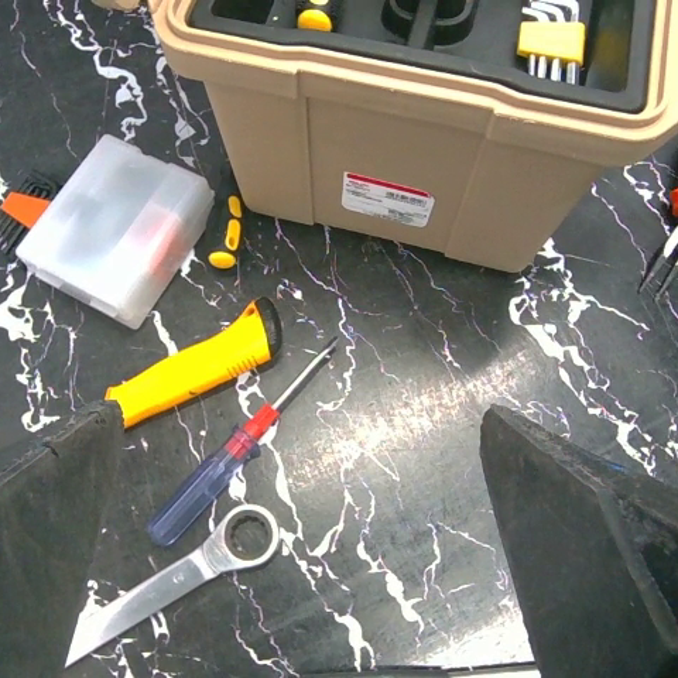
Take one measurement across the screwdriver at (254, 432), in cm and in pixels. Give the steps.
Actual size ≈ 15.7 cm
Opposite edges: (152, 539), (332, 353)
Apparent size = √((332 − 152)² + (539 − 353)²) = 259 px
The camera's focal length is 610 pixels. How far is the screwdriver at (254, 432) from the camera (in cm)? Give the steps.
Depth = focal length × actual size / apparent size = 610 × 15.7 / 259 = 37.0 cm
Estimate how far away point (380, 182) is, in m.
0.353
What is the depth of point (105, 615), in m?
0.345
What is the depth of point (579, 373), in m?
0.391
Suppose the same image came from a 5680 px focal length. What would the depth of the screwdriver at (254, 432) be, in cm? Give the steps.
Depth = focal length × actual size / apparent size = 5680 × 15.7 / 259 = 344.3 cm
